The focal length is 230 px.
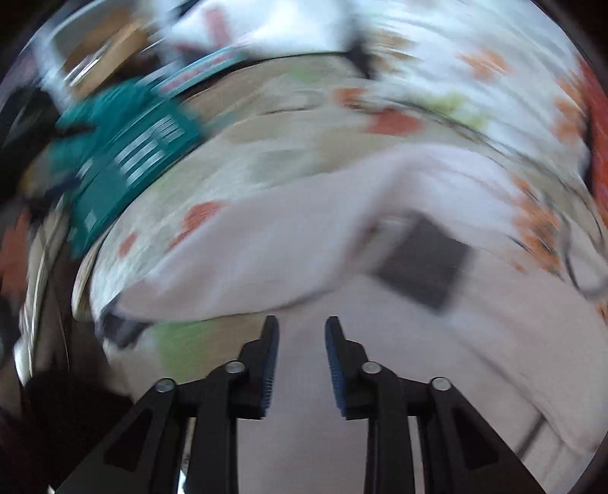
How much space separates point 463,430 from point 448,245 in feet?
0.493

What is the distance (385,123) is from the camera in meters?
0.267

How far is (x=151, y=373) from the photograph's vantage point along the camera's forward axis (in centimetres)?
15.8

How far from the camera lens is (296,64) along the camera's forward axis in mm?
433

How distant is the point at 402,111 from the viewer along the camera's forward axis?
27.4 cm

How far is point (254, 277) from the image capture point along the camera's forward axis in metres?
0.179

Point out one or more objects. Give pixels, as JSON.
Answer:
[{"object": "pale pink garment", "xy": [304, 243]}]

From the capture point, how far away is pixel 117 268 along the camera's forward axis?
0.777ft

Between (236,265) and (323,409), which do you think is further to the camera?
(236,265)

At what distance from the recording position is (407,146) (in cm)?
23.2

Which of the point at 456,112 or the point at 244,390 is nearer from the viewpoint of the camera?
the point at 244,390

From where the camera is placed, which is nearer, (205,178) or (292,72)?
(205,178)

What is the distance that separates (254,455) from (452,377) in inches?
5.29

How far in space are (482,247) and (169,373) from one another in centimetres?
28.3

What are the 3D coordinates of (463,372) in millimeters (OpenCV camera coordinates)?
(103, 69, 108)

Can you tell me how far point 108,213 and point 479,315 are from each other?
0.494 meters

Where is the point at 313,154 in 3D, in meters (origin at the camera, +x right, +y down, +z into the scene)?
(0.016, -0.126, 0.255)

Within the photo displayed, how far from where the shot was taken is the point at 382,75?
0.287 m
